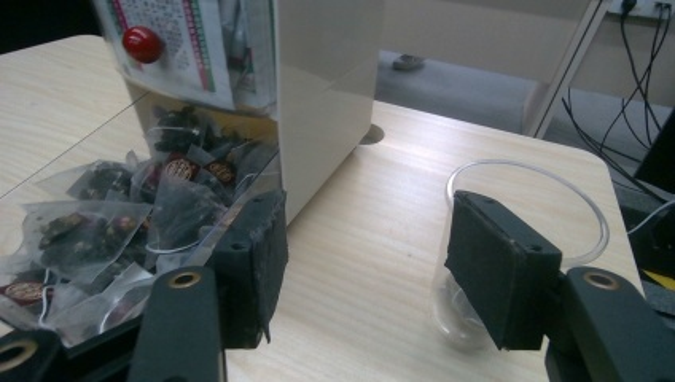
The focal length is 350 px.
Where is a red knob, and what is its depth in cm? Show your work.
Position in the image: (142, 42)
Edge pixels: (130, 56), (153, 33)
Size in pixels = sqrt((153 - 130)^2 + (56 - 33)^2) = 33 px
True size: about 1.6 cm
Depth = focal length * true size / size in pixels = 350 * 1.6 / 33 = 17.0 cm
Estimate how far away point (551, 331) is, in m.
0.069
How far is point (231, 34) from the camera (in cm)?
16.2
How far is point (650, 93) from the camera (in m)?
1.200
